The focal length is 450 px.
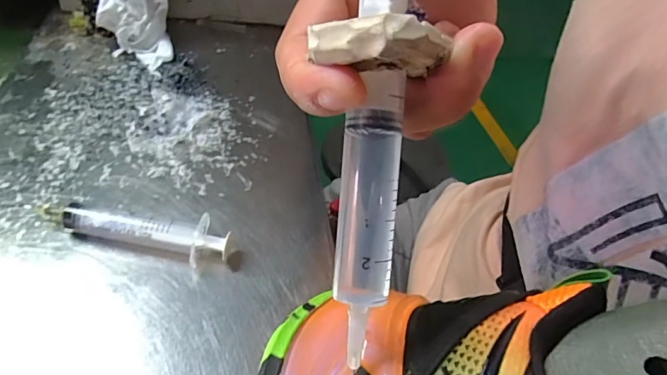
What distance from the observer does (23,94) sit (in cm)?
31.8

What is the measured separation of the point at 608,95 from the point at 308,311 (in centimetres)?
16.7

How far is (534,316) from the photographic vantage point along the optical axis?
0.520 ft

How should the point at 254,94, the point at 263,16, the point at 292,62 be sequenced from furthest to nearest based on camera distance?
the point at 263,16
the point at 254,94
the point at 292,62

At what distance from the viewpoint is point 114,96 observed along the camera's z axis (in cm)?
33.5

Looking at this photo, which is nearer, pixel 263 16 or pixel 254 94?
pixel 254 94

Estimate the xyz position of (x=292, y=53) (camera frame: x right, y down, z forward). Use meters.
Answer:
(-0.013, -0.041, 0.135)

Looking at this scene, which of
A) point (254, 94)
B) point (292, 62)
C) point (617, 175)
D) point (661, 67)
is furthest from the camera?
point (254, 94)

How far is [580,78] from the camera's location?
0.226 metres

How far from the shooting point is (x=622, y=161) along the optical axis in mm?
219

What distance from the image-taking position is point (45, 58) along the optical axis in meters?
0.353

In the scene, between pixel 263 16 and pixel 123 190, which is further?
pixel 263 16

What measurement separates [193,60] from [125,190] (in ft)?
0.528

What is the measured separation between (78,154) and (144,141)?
4.3cm

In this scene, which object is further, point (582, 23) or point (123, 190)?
point (123, 190)

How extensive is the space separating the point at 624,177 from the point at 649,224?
0.024 m

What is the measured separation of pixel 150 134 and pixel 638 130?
28.3 cm

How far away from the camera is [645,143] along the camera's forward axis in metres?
0.206

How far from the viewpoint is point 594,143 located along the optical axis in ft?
0.728

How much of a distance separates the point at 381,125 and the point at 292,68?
3.1 cm

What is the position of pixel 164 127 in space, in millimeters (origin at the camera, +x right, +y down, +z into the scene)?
(-122, -43, 312)

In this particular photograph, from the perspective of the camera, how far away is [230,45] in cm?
41.8

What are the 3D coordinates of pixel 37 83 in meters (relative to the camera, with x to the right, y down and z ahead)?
(-0.231, -0.081, 0.330)
